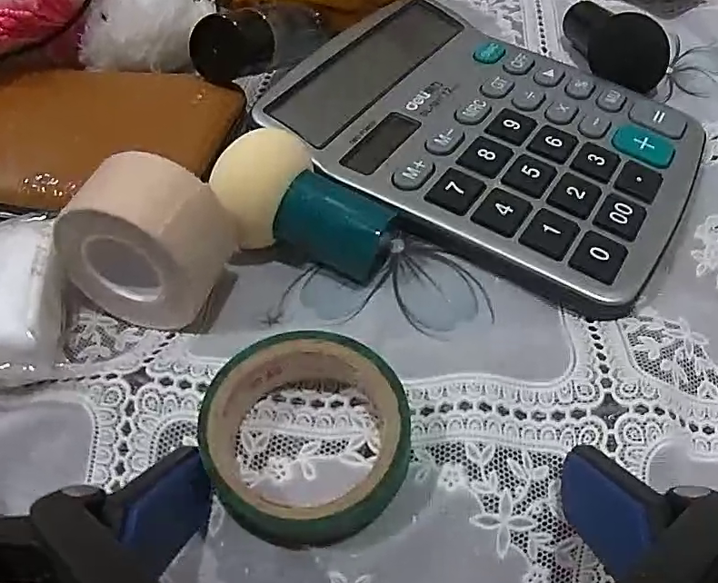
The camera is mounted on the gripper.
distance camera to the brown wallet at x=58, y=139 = 9.0 inches
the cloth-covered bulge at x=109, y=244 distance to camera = not found
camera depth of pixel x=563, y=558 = 5.8 inches
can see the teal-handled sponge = 1
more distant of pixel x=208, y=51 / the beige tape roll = pixel x=208, y=51
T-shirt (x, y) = no T-shirt in view
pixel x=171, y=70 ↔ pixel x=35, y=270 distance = 5.3 inches
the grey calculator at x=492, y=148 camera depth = 8.9 inches
